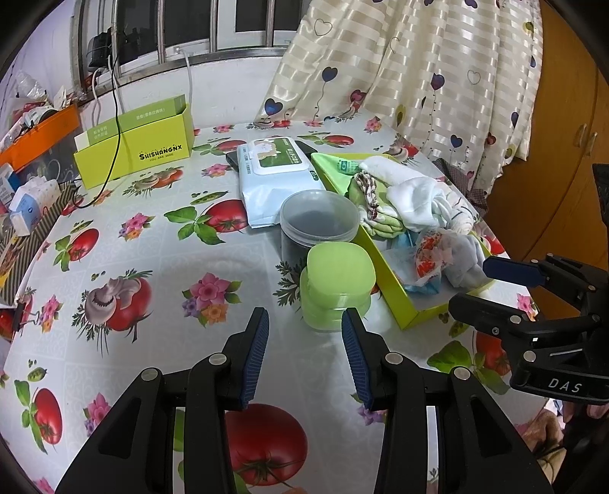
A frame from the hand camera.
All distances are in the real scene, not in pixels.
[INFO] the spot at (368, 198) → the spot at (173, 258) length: 22.0 centimeters
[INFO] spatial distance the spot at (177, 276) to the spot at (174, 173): 24.9 centimeters
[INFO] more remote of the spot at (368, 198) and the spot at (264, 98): the spot at (264, 98)
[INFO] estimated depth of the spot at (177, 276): 21.5 centimeters
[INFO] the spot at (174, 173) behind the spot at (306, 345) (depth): 18.1 centimeters
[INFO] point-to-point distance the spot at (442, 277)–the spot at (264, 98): 57.6 centimeters
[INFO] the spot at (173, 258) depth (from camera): 23.0 centimeters
